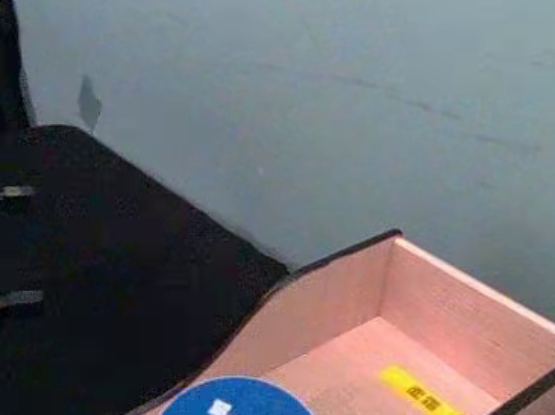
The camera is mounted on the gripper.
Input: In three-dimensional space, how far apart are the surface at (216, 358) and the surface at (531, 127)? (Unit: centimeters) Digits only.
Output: 20.9
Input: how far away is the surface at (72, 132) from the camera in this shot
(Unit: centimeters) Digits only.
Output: 79.5
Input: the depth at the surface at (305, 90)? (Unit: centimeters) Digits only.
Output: 46.3
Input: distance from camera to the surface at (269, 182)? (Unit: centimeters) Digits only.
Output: 53.0
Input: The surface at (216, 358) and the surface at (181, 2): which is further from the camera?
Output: surface at (181, 2)
